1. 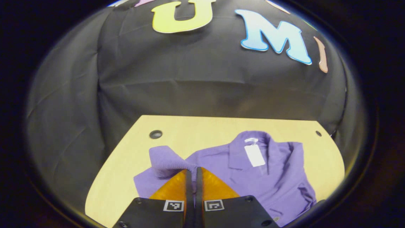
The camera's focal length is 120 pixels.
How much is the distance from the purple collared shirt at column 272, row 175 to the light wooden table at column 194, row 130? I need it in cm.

37.1 centimeters

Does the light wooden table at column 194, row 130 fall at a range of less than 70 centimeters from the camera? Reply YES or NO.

YES

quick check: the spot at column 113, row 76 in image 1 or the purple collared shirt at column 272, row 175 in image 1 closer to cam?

the purple collared shirt at column 272, row 175 in image 1

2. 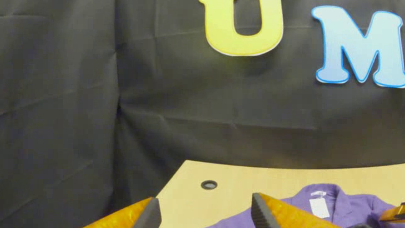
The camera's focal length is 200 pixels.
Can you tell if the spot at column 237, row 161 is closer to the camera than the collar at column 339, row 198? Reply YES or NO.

NO

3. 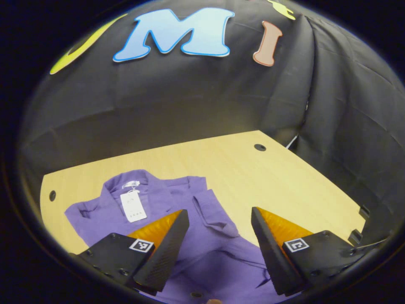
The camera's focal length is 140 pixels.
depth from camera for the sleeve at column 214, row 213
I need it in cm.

23.9 centimeters

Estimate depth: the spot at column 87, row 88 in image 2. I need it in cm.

88.8 centimeters

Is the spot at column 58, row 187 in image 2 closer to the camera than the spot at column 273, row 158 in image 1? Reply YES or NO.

NO

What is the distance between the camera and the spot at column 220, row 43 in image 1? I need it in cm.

42.1 centimeters

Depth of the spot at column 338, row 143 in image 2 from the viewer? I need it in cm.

66.5 centimeters

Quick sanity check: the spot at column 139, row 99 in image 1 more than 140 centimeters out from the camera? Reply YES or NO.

NO

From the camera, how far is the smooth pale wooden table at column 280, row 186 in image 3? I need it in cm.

35.1 centimeters

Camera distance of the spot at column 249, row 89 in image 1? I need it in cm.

49.2 centimeters

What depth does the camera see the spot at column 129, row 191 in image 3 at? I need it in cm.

32.2 centimeters

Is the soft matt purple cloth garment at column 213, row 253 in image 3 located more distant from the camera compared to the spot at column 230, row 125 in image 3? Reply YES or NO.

NO

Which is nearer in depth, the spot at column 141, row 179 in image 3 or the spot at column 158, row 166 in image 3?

the spot at column 141, row 179 in image 3

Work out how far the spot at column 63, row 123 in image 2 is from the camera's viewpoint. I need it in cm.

76.7 centimeters

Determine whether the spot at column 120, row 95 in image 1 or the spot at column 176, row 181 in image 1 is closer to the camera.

the spot at column 176, row 181 in image 1

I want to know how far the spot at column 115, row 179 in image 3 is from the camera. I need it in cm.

32.7 centimeters

